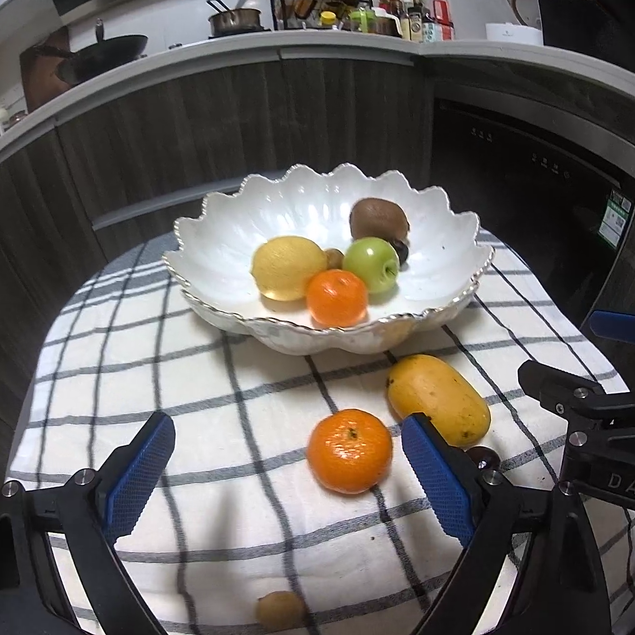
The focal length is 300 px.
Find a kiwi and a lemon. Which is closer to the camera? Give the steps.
Kiwi: at (374, 217), depth: about 26.7 cm
Lemon: at (284, 265), depth: about 21.9 cm
Depths: 21.9 < 26.7
Answer: lemon
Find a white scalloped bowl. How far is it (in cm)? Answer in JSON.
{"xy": [309, 204], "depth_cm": 33.6}
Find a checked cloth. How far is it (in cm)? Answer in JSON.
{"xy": [235, 524], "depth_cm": 14.2}
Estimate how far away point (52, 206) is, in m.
0.592
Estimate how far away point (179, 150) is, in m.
0.602
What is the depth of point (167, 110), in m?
0.522
